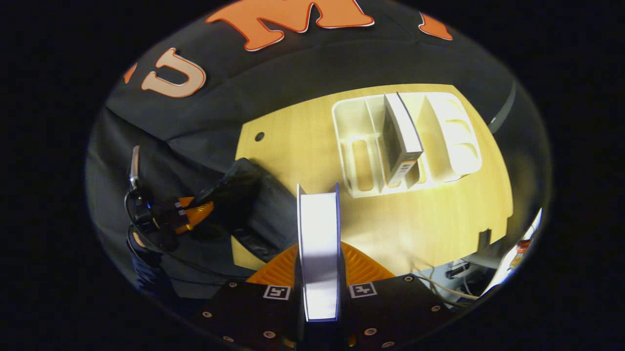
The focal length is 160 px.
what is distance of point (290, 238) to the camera 48.2 centimetres
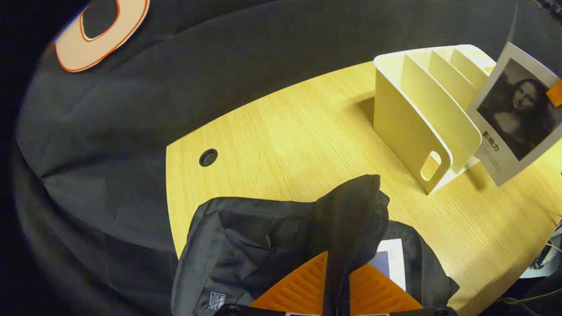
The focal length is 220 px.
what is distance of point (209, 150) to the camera 55.5 centimetres
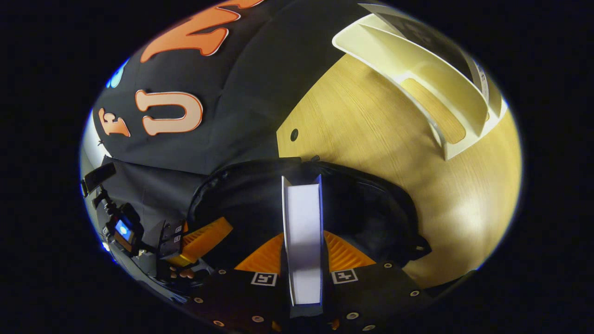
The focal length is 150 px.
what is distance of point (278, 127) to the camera 73.6 centimetres
